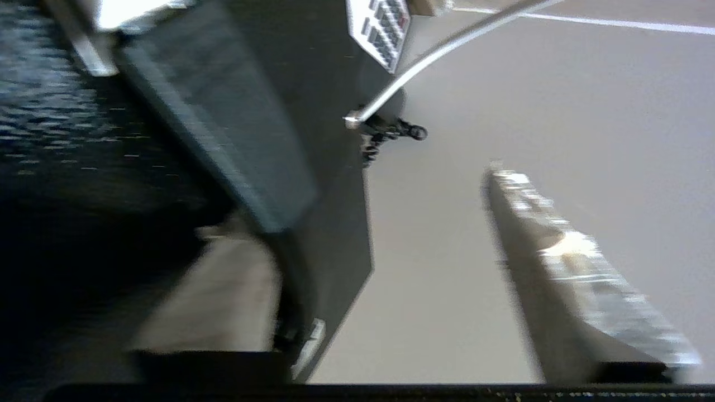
the point at (606,246) depth value	359 mm
the point at (606,246) → the point at (520,97) length	176 mm
estimated depth of the point at (475,238)	409 mm
sensor-to-point at (458,264) distance	417 mm
distance between the point at (470,247) and the point at (634,44)	257 mm
